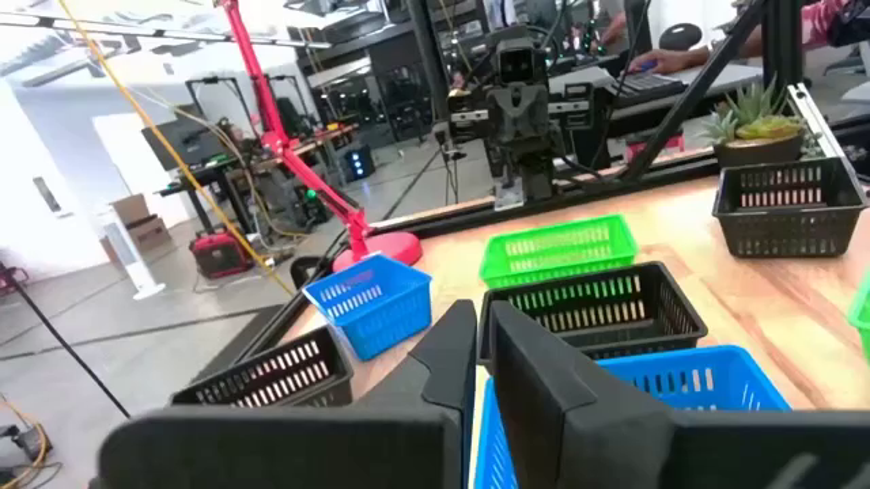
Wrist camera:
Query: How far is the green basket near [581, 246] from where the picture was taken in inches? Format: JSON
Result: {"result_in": 20.4}
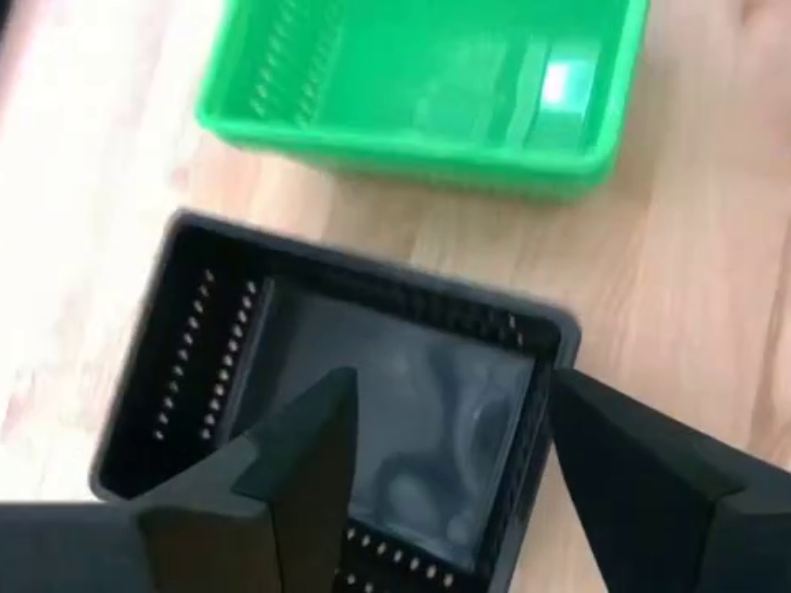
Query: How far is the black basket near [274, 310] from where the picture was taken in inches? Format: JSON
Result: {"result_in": 10.0}
